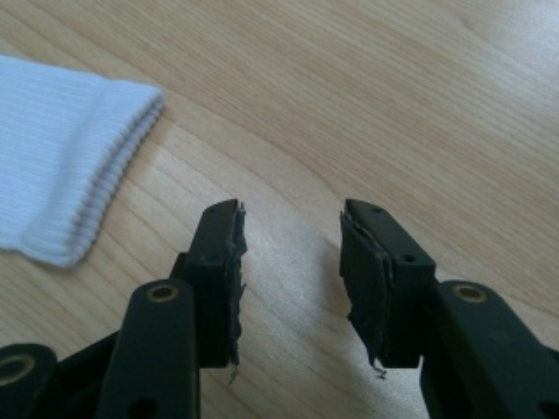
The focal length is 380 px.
**Let me know the depth of the spot at (x=65, y=140). (in m) Leave out the unit.**
0.136

**In this picture, how far from the camera is the spot at (x=245, y=208) in m? Leave out the unit.**
0.128

**Estimate how far from the lens the spot at (x=62, y=302) is. (in m) Leave out the unit.**
0.114

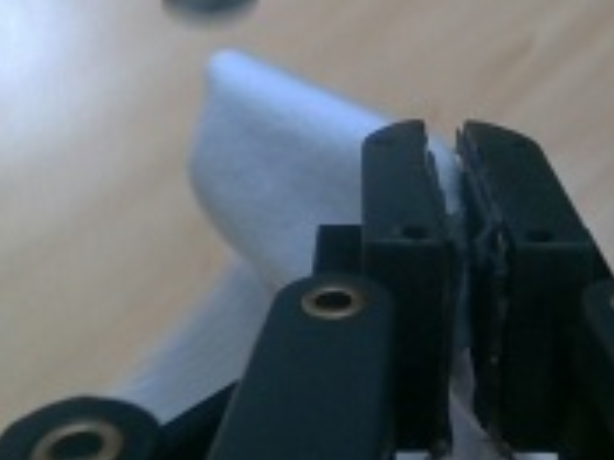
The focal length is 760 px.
**Let me know the depth of the spot at (x=26, y=222). (in m) Leave out the unit.**
0.316

**In this picture, how far from the camera is the spot at (x=612, y=149) in m? Leave out the unit.**
0.336

**Estimate how far from the lens the spot at (x=419, y=265) is. (in m) Leave out the unit.**
0.083

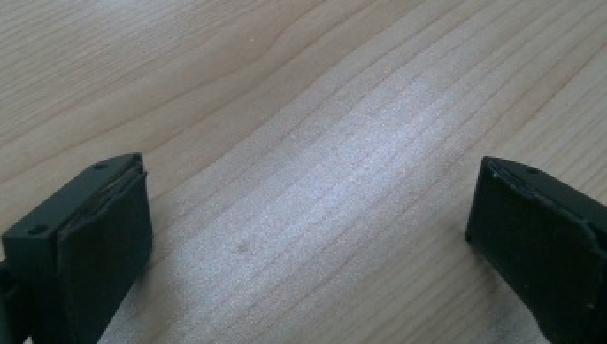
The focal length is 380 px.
**Let me know the depth of the spot at (x=84, y=9). (in m) Leave out the unit.**
0.131

**In this picture, how far from the camera is the spot at (x=383, y=265) in m? Leave out the unit.**
0.100

**Estimate how far from the lens the spot at (x=312, y=46) is. (in m) Leave out the unit.**
0.130

